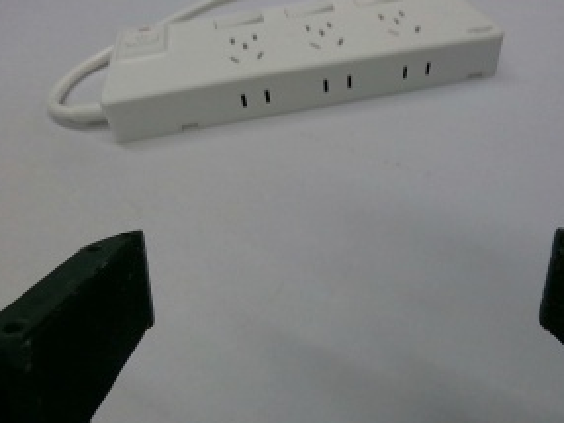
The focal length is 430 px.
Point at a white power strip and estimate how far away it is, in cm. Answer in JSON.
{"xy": [304, 61], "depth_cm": 21.8}
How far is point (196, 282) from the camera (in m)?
0.16
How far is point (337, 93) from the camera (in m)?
0.23
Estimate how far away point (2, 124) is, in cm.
24.5
